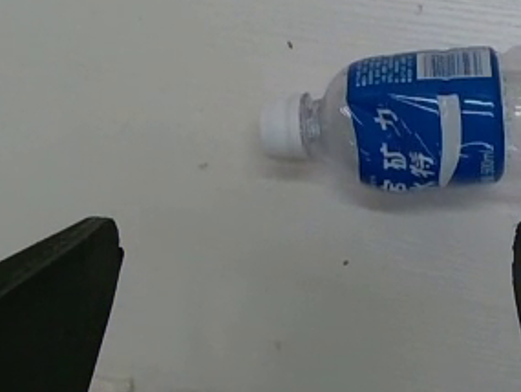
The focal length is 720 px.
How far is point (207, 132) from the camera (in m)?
0.395
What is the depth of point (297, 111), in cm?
35.9
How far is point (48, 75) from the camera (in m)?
0.409
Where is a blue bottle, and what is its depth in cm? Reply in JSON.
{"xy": [499, 116], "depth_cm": 31.3}
